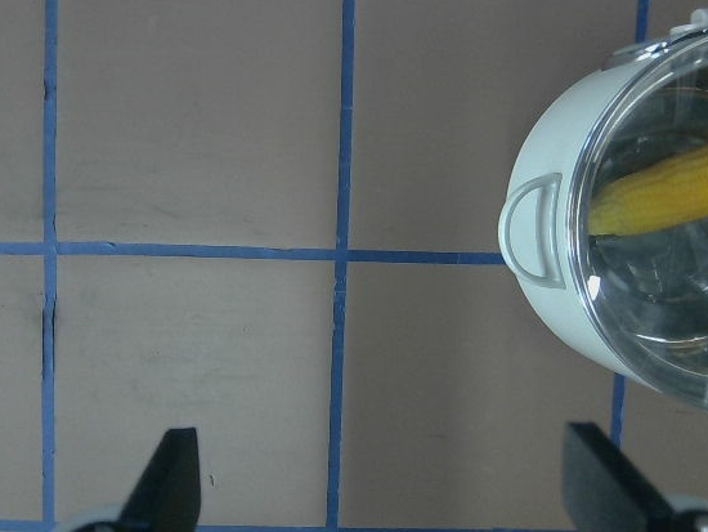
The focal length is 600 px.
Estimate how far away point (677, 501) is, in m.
0.512
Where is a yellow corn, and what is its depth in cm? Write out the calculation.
Position in the image: (688, 187)
Edge pixels: (656, 164), (676, 224)
Size in the image = √((676 − 656)² + (224 − 164)²) = 63 px
Actual size ≈ 4.4 cm
Distance = focal length × actual size ÷ size in the image = 600 × 4.4 ÷ 63 = 41.9 cm
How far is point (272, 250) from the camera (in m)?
0.494
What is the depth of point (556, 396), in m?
0.505
